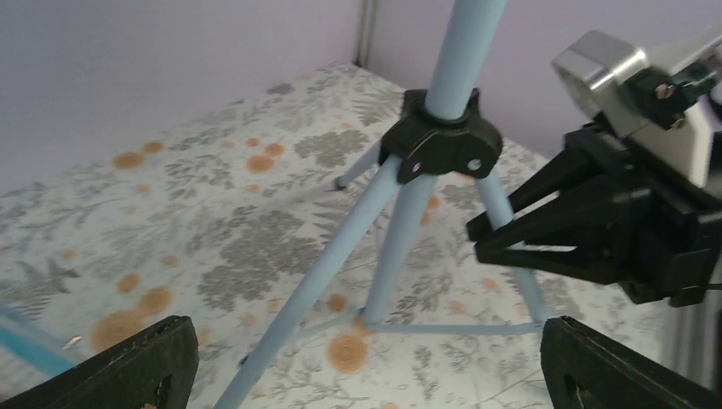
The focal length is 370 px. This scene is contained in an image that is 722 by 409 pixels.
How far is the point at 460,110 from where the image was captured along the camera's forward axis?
16.9cm

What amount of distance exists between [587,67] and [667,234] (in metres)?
0.089

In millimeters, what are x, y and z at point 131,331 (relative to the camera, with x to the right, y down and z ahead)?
(-222, 123, 351)

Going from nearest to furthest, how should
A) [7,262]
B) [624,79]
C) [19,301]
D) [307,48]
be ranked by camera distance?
[624,79], [19,301], [7,262], [307,48]

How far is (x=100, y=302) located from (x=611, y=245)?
43.9 cm

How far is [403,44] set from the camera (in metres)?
0.780

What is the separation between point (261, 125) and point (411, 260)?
0.342 meters

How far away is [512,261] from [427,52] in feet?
2.100

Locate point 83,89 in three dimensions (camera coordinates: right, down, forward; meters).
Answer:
(-0.347, -0.142, 0.453)

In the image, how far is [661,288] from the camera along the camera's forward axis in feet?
0.597

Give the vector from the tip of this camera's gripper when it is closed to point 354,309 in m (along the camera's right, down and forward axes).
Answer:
(-0.010, 0.080, 0.303)

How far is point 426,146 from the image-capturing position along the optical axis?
0.171 metres

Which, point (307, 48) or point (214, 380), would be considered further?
point (307, 48)

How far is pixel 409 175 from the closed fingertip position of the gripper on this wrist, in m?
0.097

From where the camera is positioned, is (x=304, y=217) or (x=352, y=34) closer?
(x=304, y=217)

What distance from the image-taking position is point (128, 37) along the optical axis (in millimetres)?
464

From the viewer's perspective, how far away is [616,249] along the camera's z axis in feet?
0.633

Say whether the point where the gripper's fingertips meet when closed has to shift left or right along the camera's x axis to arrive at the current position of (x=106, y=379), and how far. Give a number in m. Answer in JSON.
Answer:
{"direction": "left", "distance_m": 0.047}

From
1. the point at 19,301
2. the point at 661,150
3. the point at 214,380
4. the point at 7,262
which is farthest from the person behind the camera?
the point at 7,262

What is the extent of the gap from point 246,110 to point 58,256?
352 millimetres

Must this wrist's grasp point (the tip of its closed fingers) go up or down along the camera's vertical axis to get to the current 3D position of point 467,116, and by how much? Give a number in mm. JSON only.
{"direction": "up", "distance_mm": 75}

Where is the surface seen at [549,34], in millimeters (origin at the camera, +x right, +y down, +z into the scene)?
(311, -281, 608)

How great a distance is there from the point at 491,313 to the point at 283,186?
1.035ft

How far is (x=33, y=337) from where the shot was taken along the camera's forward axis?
23.1 cm

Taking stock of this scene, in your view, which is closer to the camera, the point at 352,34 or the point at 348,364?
the point at 348,364

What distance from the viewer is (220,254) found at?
1.394 feet

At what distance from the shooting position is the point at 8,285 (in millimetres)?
368
